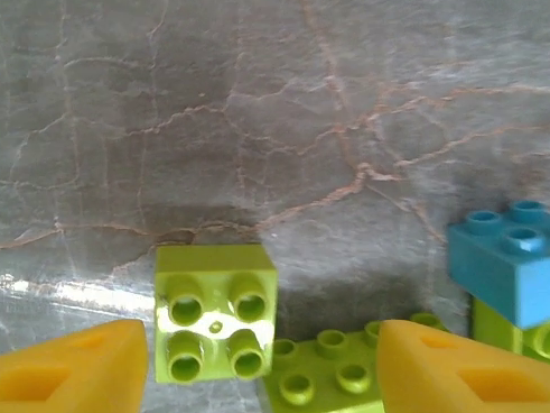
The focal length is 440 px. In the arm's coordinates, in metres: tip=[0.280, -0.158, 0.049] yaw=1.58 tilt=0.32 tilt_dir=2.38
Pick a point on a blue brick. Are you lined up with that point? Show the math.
Blue brick: at (538, 266)
Going straight down, the gripper lands at: (244, 298)
Offset right in the image ≈ 0.076 m
Offset up in the image ≈ 0.004 m
Image right, in the arm's axes = (cos(yaw), sin(yaw)) = (cos(1.58), sin(1.58)) = (-0.009, 1.000)
Image up, in the arm's axes = (-sin(yaw), cos(yaw)) = (-1.000, -0.009)
Move = offset right · image right + offset up · image up = 0.076 · (-0.009, 1.000) + 0.004 · (-1.000, -0.009) = (-0.005, 0.076) m
New position = tip + move = (0.280, -0.158) + (-0.005, 0.076) = (0.275, -0.082) m
Length of the move = √((-0.005)² + 0.076²) = 0.076 m
Lined up (within 0.02 m)? 0.076 ≥ 0.02, so no
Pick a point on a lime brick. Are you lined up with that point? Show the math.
Lime brick: at (214, 291)
Going straight down, the gripper lands at: (244, 298)
Offset right in the image ≈ -0.008 m
Offset up in the image ≈ 0.001 m
Image right, in the arm's axes = (cos(yaw), sin(yaw)) = (cos(1.58), sin(1.58)) = (-0.009, 1.000)
Image up, in the arm's axes = (-sin(yaw), cos(yaw)) = (-1.000, -0.009)
Move = offset right · image right + offset up · image up = -0.008 · (-0.009, 1.000) + 0.001 · (-1.000, -0.009) = (-0.001, -0.008) m
New position = tip + move = (0.280, -0.158) + (-0.001, -0.008) = (0.279, -0.166) m
Length of the move = √((-0.001)² + (-0.008)²) = 0.008 m
Lined up (within 0.02 m)? 0.008 < 0.02, so yes
